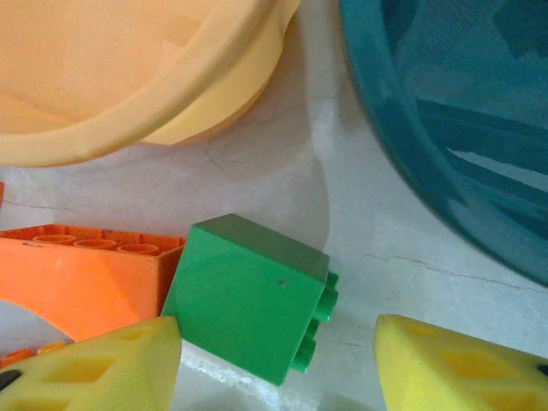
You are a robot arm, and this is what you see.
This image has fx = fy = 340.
Q1. After rotating this photo by 360 degrees, is the green brick @ 252,294 to the right or left of the orange curved brick @ 90,291?
A1. Right.

Q2. Suppose a robot must pull the orange curved brick @ 90,291, not push it, so it lines up with the image centre. Which side of the orange curved brick @ 90,291 should the gripper hold, right or left?
A2. Right.

